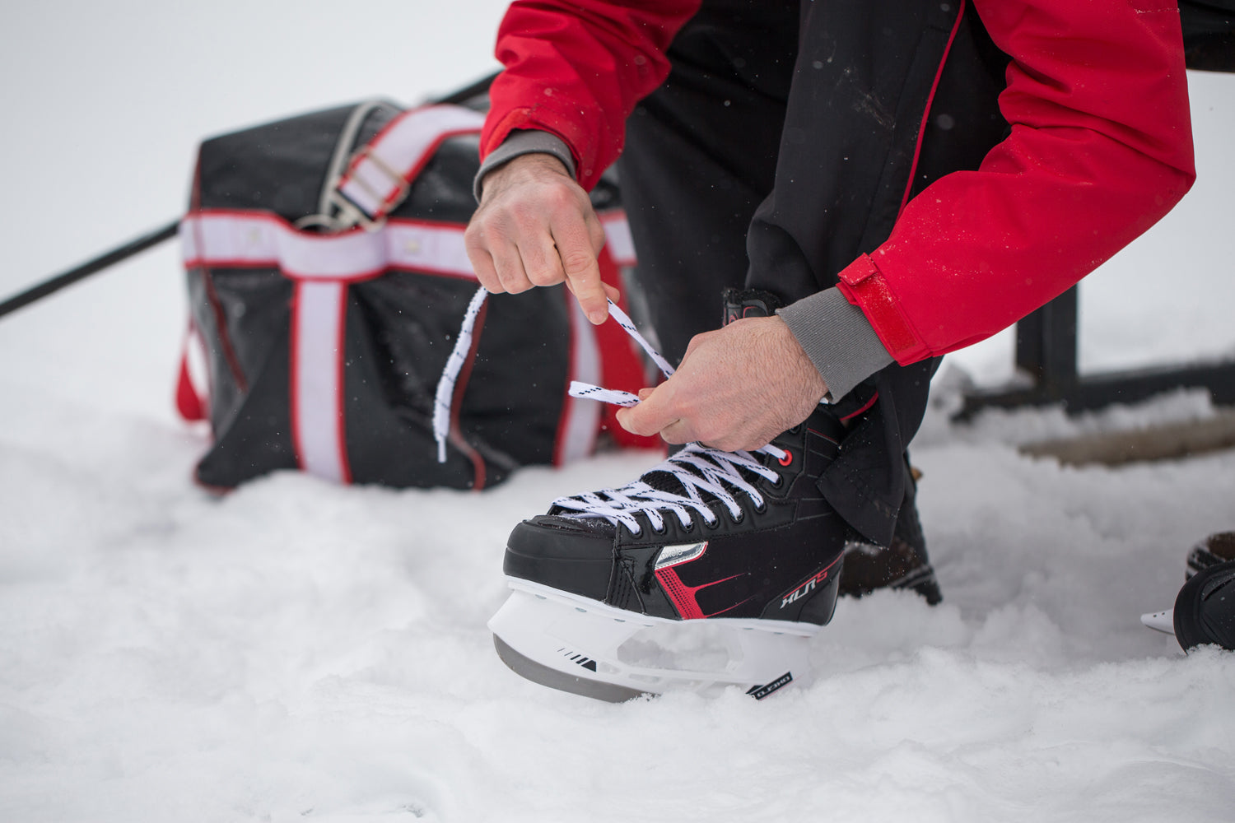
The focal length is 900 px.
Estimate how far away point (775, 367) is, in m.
0.689
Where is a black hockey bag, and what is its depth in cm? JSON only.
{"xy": [373, 310], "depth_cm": 126.7}
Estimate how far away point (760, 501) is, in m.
0.758
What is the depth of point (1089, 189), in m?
0.617
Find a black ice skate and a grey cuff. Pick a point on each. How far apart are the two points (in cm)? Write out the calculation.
Black ice skate: pixel (676, 566), depth: about 73.0 cm
Grey cuff: pixel (836, 340), depth: about 67.4 cm
Difference across the image: about 21.4 cm
Depth difference = 73.0 - 67.4 = 5.6 cm
Straight-line distance = sqrt(difference across the image^2 + depth difference^2) = sqrt(21.4^2 + 5.6^2) = 22.1 cm
